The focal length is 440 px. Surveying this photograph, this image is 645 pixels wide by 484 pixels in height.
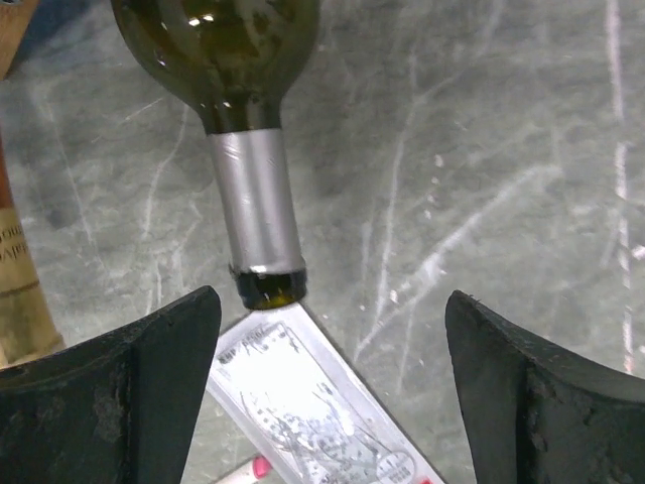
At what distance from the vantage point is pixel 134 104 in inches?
9.99

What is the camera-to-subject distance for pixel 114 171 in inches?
10.29

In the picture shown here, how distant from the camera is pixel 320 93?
0.794ft

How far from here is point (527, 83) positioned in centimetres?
23.0

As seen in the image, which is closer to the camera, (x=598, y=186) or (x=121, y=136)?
(x=598, y=186)

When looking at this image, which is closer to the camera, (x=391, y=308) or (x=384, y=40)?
(x=384, y=40)

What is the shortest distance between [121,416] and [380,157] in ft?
0.627

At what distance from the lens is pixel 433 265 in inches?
9.89

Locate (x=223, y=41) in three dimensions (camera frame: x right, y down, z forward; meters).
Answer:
(-0.034, -0.068, 0.151)

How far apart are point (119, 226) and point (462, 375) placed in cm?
22.1

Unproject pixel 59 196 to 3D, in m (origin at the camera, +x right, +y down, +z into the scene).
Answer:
(-0.155, -0.027, 0.267)

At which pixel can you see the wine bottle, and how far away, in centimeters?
[251,202], 16.5 centimeters

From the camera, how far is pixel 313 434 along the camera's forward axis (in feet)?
0.893

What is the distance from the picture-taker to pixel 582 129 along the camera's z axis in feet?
0.758

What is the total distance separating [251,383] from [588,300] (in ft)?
0.685

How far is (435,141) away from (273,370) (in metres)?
0.166

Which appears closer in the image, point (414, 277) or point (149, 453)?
point (149, 453)

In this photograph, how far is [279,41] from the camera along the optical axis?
159mm
